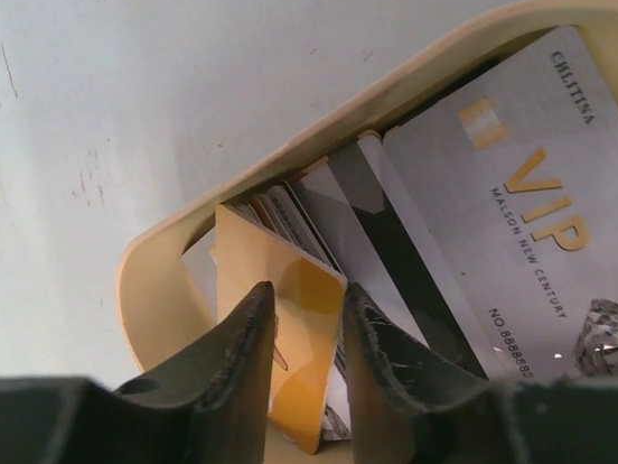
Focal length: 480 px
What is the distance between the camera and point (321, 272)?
approx. 138mm
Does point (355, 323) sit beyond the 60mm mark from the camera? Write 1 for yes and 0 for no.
1
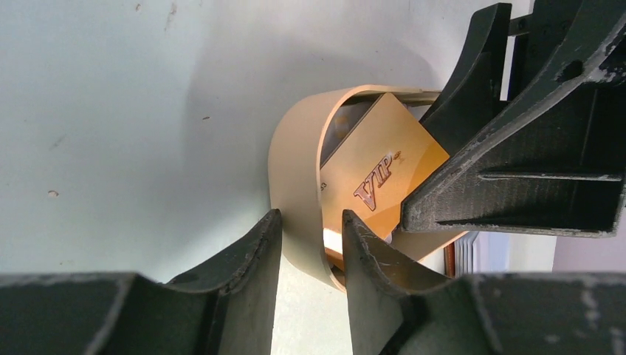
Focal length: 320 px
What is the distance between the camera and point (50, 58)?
approx. 103mm
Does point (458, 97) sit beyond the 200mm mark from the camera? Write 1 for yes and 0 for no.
0
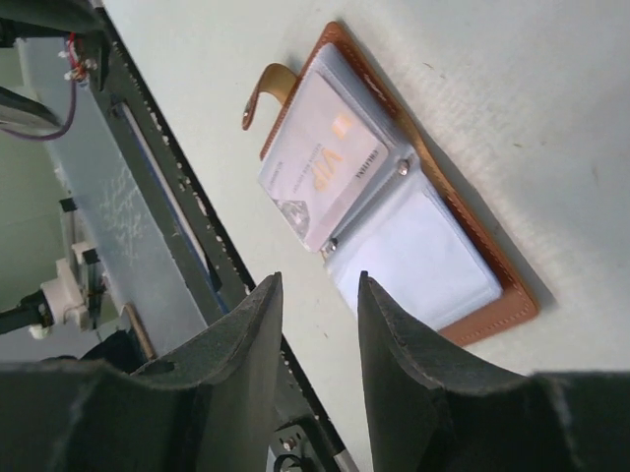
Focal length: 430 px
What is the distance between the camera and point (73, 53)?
approx. 514mm
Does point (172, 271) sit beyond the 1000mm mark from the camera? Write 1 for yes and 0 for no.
0
